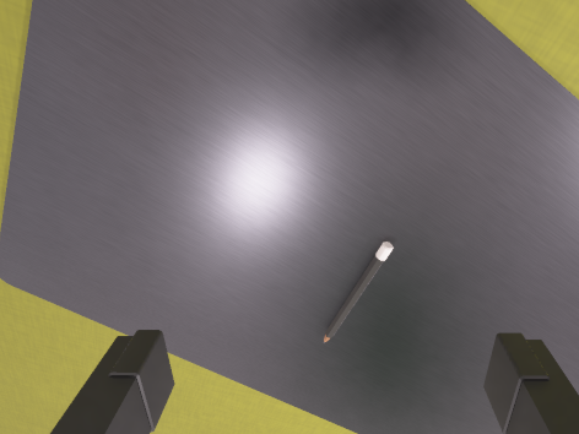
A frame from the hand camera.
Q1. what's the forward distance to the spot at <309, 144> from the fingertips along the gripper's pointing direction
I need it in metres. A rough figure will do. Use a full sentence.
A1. Along the tool axis, the spot at <309, 144> sits beyond the tool tip by 0.16 m.

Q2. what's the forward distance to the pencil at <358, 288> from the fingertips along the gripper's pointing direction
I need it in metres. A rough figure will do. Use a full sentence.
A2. Along the tool axis, the pencil at <358, 288> sits beyond the tool tip by 0.17 m.

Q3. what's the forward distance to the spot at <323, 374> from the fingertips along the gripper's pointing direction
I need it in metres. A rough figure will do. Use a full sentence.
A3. Along the tool axis, the spot at <323, 374> sits beyond the tool tip by 0.21 m.

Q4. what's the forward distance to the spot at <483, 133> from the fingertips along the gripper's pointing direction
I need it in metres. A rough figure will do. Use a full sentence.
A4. Along the tool axis, the spot at <483, 133> sits beyond the tool tip by 0.14 m.

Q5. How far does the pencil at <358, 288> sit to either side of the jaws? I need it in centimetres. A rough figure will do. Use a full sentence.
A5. In the left-right direction, the pencil at <358, 288> is displaced from the claw by 2 cm right.

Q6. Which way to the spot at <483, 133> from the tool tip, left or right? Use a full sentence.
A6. Measured against the claw, the spot at <483, 133> lies right.

